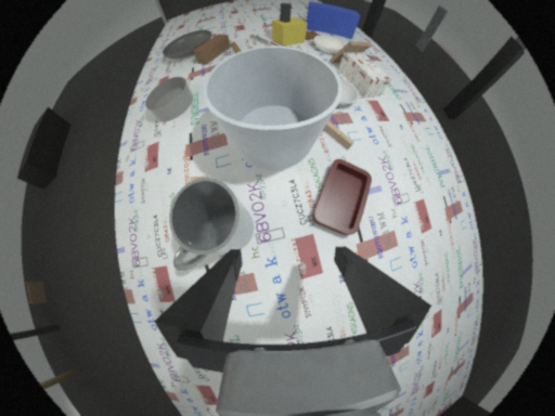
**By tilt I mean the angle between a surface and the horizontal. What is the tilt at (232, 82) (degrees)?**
84 degrees

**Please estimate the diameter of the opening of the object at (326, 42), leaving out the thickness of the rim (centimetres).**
7.6 cm

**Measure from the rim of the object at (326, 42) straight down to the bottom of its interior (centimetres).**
2.4 cm

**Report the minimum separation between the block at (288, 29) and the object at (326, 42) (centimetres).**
2.6 cm

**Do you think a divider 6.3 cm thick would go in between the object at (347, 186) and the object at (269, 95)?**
no

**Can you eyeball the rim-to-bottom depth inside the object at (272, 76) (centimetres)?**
11.1 cm

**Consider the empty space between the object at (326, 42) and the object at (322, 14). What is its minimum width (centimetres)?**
8.3 cm

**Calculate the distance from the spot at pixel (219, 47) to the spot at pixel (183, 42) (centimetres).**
17.8 cm

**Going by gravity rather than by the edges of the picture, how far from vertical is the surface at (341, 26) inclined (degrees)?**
0 degrees

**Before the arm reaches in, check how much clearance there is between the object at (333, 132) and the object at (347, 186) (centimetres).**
3.3 cm

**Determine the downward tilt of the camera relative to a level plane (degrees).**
78 degrees

